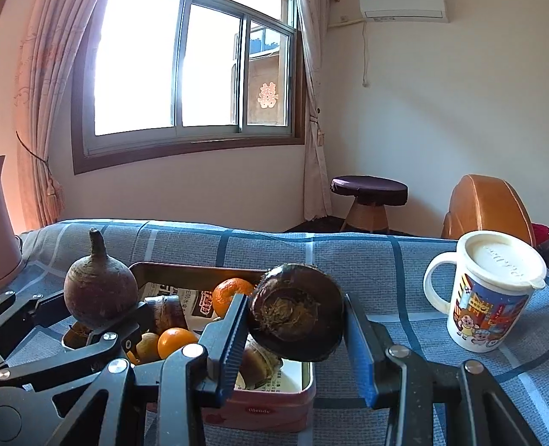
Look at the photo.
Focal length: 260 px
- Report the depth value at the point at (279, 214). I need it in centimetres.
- Maybe 220.2 centimetres.
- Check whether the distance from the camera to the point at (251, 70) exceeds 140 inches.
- Nope
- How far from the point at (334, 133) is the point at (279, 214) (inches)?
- About 38.7 inches.
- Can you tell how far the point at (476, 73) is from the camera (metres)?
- Approximately 1.437 metres.
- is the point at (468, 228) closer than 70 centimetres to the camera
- Nope
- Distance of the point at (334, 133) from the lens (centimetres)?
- Roughly 239.6 centimetres from the viewpoint.
